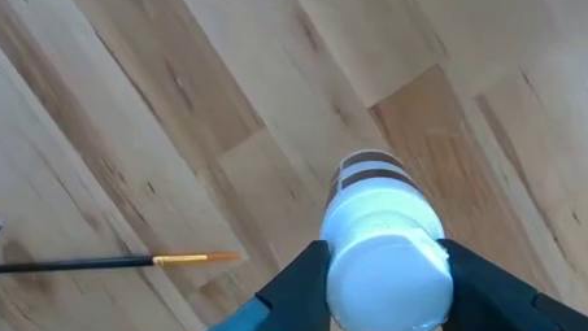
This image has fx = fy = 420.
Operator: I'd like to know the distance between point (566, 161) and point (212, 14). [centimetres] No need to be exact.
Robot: About 18cm apart.
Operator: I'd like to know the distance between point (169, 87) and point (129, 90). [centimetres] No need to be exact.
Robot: About 2cm apart.
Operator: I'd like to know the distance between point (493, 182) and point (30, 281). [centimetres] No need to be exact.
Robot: About 25cm apart.
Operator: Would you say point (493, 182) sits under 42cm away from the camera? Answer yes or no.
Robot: Yes.
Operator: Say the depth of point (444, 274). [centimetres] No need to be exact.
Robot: Roughly 8cm from the viewpoint.
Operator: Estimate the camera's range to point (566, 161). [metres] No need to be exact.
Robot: It's roughly 0.18m from the lens.
